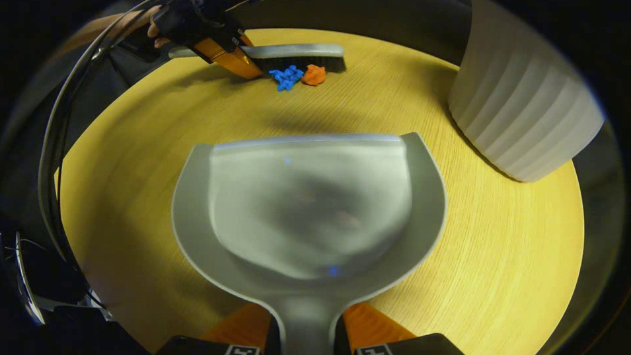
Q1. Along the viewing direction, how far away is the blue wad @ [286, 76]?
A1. 0.268 m

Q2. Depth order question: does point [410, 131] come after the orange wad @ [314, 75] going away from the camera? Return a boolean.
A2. false

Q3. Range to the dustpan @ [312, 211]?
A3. 0.166 m

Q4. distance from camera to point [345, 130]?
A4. 0.222 m

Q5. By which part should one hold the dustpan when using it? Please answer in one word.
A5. Handle.

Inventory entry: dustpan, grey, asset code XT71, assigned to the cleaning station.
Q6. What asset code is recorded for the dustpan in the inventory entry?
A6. The asset code recorded for the dustpan is XT71.

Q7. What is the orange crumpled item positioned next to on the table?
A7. The orange crumpled item is next to a blue crumpled item, by the bristles of the brush.

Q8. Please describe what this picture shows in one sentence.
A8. A gripper holds a grey dustpan above a round yellow wood-grained surface, while another gripper holds a brush near small blue and orange crumpled items, with a white ribbed container standing to the right.

